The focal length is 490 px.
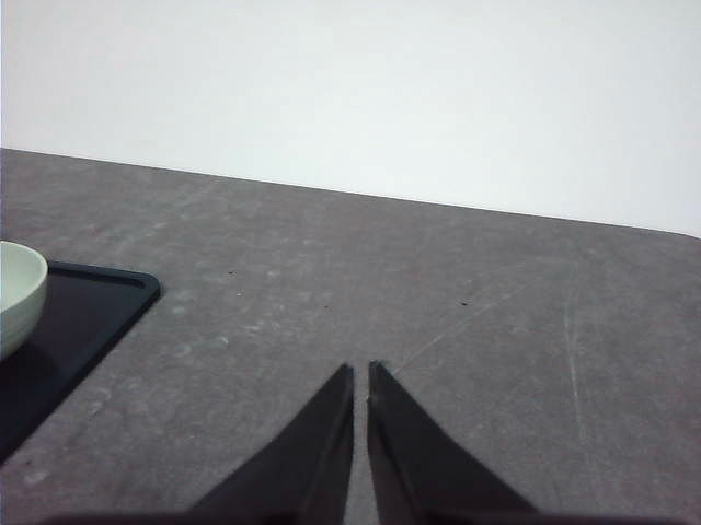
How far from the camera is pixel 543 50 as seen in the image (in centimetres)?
62.9

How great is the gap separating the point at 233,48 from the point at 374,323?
45.2 centimetres

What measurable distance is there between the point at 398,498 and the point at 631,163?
2.345 ft

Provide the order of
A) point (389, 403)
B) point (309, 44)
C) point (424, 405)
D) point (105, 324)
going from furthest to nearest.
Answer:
point (309, 44) → point (105, 324) → point (424, 405) → point (389, 403)

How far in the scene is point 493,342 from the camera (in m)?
0.412

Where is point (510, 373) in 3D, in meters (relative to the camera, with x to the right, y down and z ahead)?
(0.114, 0.085, 0.376)

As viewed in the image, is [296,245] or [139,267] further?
[296,245]

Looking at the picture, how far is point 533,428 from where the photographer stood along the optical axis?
0.326 meters

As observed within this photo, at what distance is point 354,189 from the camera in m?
0.726

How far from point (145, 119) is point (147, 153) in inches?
1.93

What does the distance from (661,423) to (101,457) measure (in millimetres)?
355

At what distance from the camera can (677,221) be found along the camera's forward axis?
0.698m

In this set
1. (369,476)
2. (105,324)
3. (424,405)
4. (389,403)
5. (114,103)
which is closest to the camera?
(389,403)

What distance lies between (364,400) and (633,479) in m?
0.168

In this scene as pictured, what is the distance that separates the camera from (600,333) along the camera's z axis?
0.442 m

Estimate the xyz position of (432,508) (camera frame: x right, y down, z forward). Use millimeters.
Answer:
(10, 33, 67)

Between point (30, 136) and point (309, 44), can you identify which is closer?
point (309, 44)

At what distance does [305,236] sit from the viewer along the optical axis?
0.570m

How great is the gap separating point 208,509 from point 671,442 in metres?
0.354

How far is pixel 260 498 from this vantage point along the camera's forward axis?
0.228ft

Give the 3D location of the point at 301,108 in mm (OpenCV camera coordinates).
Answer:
(-81, -211, 686)

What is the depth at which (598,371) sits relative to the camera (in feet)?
1.279
